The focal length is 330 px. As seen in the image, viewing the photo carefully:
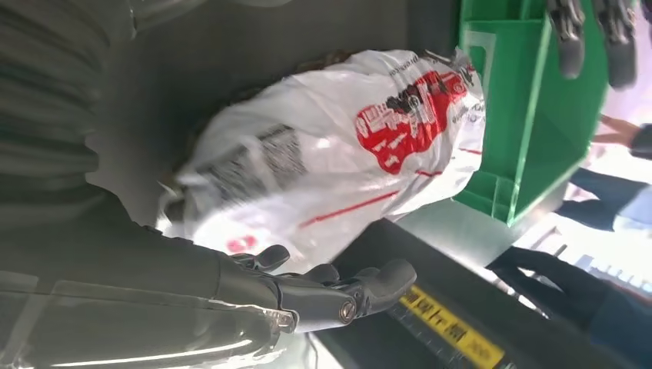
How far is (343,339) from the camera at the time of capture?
286mm

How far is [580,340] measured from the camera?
25.6 cm

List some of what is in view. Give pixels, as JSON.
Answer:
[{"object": "package", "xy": [330, 154]}]
